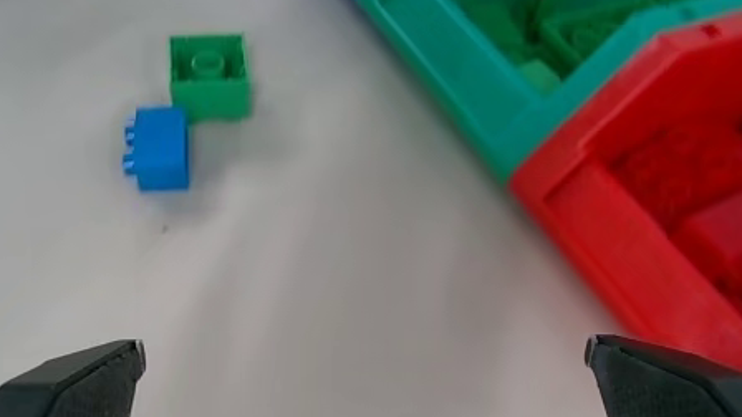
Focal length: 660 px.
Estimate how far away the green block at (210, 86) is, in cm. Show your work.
Real size ~ 3.4 cm
Opposite edges: (208, 37), (212, 120)
Size in pixels = sqrt((212 - 208)**2 + (120 - 37)**2) = 83 px
Distance from the camera = focal length * real size / size in pixels = 660 * 3.4 / 83 = 27.0 cm
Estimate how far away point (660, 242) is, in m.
0.207
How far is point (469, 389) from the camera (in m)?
0.223
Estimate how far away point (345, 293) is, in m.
0.238
